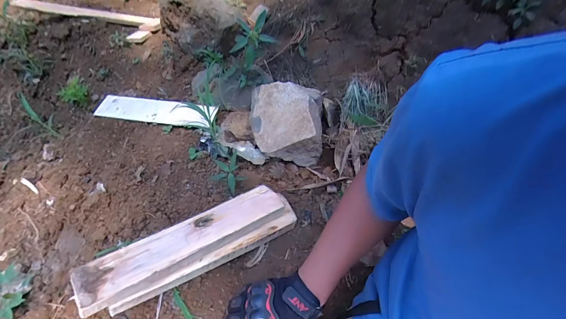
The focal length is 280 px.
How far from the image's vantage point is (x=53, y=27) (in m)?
1.150

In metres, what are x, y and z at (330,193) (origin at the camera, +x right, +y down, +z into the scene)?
(0.121, 0.085, 0.720)

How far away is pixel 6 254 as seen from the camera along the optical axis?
581 millimetres

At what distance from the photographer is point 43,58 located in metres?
1.059

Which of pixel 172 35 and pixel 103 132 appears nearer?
pixel 103 132

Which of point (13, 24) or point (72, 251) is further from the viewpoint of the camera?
point (13, 24)

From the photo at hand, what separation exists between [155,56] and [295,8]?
593mm

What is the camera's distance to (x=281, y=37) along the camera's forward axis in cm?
112.7

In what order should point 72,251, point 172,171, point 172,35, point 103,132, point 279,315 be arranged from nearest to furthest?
1. point 279,315
2. point 72,251
3. point 172,171
4. point 103,132
5. point 172,35

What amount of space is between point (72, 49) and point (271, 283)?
1193 millimetres

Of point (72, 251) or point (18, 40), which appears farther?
point (18, 40)

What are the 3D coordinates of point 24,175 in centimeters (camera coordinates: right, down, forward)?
(-61.9, 3.9, 68.2)

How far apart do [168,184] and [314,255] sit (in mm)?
398

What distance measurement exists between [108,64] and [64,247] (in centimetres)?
77.5

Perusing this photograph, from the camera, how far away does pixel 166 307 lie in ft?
1.690

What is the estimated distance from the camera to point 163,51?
3.654ft

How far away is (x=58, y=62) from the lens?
3.518ft

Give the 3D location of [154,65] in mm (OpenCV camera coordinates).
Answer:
(-494, -359, 1094)

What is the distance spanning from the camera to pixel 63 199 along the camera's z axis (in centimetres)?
61.7

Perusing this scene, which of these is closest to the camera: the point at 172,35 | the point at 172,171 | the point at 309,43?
the point at 172,171

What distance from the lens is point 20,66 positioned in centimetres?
103.9

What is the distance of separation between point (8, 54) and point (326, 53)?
3.896 feet

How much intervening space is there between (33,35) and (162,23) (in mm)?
509
